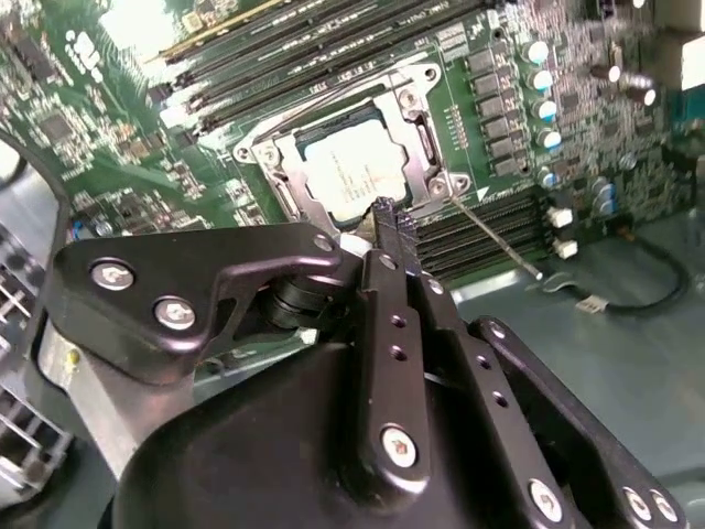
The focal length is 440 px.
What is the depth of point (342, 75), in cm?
19.2
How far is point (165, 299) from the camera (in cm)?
7.3
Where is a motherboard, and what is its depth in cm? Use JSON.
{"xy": [177, 115], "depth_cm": 18.4}
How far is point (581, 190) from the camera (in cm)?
22.7
